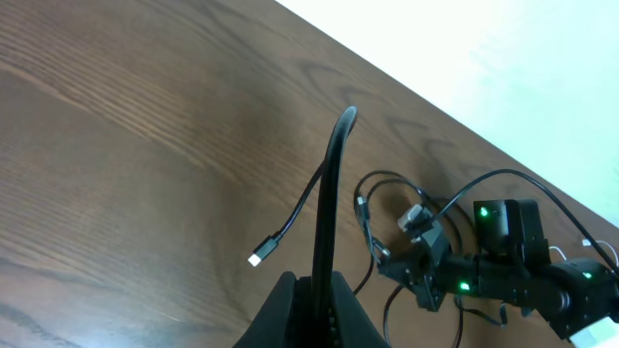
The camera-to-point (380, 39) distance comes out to 60.0 centimeters.
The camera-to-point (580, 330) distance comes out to 30.0 centimeters.
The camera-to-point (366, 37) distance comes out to 60.5 centimeters.
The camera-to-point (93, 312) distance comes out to 36.7 centimeters.
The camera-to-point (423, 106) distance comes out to 68.1 centimeters.
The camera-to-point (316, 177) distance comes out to 53.0 centimeters.
